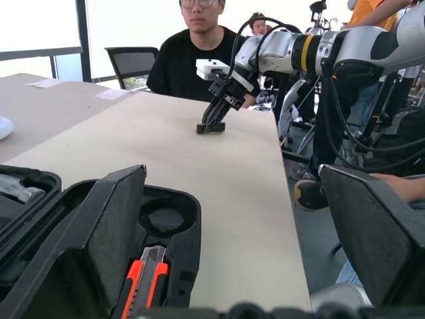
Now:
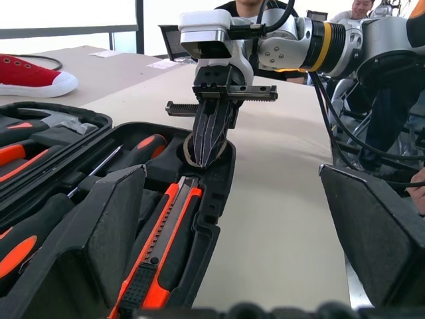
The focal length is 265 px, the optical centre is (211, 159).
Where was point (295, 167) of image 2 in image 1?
[258, 213]
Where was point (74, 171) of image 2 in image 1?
[16, 261]
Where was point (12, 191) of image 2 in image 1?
out of view
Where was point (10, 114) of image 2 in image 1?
out of view
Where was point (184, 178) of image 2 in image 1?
[148, 249]
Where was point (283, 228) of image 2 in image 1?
[255, 292]
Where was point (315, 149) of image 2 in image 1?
[274, 189]
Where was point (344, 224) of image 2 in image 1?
on the gripper
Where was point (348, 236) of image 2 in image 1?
on the gripper
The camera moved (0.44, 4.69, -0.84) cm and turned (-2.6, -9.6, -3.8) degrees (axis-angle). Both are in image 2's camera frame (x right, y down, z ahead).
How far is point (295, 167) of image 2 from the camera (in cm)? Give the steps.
Same point in image 1: (258, 213)
Lens distortion: small
Corrected for the turn = (258, 213) rotated by (2.6, 9.6, 3.8) degrees = (302, 207)
Shift in y = 207 - 167 = 40 px
Pixels from centre = 207 - 159 = 48 px
Depth = (focal length * move down - pixels from centre * move ahead) / shift = (265 * 4.69 - 48 * (-0.84)) / 40 = (1242.85 - (-40.32)) / 40 = 1283.17 / 40 = 32.1 cm
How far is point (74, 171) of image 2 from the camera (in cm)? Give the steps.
Same point in image 1: (16, 261)
Lens distortion: small
Corrected for the turn = (16, 261) rotated by (2.6, 9.6, 3.8) degrees = (75, 228)
Shift in y = 228 - 171 = 57 px
Pixels from centre = 228 - 159 = 69 px
Depth = (focal length * move down - pixels from centre * move ahead) / shift = (265 * 4.69 - 69 * (-0.84)) / 57 = (1242.85 - (-57.96)) / 57 = 1300.81 / 57 = 22.8 cm
